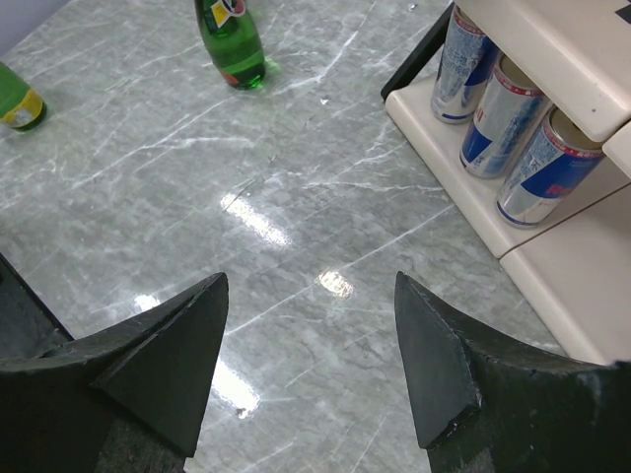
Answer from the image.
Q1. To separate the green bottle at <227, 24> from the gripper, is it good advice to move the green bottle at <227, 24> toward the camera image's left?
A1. Yes.

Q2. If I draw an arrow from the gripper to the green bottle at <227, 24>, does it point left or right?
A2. Left.

